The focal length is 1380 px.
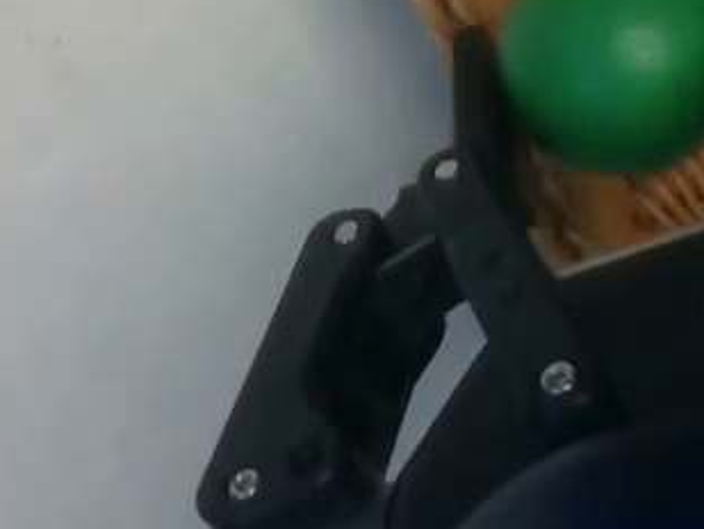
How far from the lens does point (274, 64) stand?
36.6 centimetres

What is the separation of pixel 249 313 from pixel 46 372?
0.057 meters

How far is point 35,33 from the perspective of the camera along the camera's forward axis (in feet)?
1.168

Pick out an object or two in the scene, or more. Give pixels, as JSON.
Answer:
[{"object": "green ball", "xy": [618, 49]}]

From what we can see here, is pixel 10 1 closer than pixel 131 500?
Yes

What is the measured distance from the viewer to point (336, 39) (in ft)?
1.198

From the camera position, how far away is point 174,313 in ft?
1.266

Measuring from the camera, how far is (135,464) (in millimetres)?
400

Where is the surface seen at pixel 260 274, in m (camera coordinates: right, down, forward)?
(-0.025, 0.003, 0.385)

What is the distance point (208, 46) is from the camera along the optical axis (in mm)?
362

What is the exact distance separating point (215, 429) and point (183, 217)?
0.064m

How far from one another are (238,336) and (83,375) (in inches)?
1.69

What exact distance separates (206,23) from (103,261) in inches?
2.76

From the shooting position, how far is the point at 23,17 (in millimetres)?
354

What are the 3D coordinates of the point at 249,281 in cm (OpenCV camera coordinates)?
(-2.8, 0.5, 38.5)

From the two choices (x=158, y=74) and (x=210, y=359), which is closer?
(x=158, y=74)

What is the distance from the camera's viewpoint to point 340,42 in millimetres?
365
